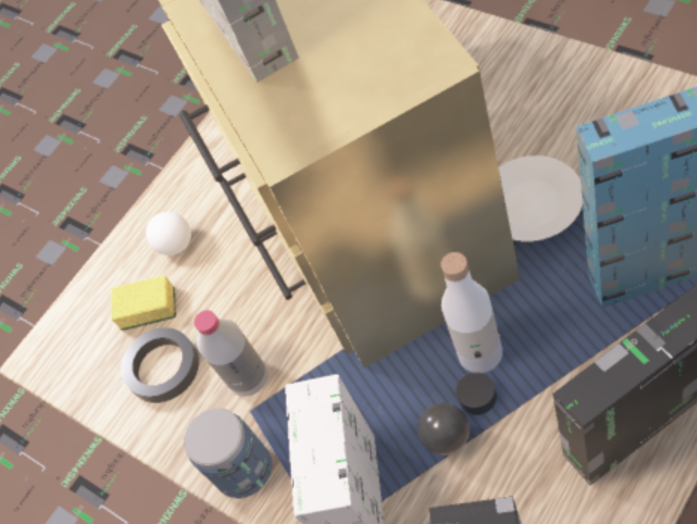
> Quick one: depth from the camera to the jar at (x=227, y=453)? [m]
Estimated at 1.24 meters.
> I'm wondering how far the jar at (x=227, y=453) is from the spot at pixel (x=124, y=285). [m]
I get 0.39 meters.
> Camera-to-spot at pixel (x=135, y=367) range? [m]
1.47 meters or so.
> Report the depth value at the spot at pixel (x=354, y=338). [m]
Roughly 1.33 meters.
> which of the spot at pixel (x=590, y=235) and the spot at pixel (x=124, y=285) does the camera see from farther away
My answer is the spot at pixel (x=124, y=285).
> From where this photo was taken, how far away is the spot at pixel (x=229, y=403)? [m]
About 1.42 meters from the camera.
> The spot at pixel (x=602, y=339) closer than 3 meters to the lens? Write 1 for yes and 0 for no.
1
